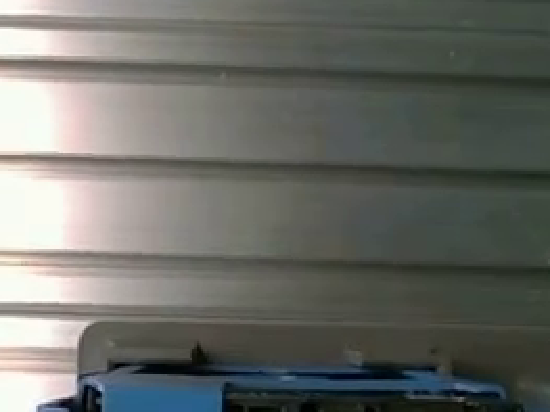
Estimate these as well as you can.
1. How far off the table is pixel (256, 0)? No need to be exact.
Its height is 0 inches.
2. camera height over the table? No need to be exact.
The camera is at 13 inches.
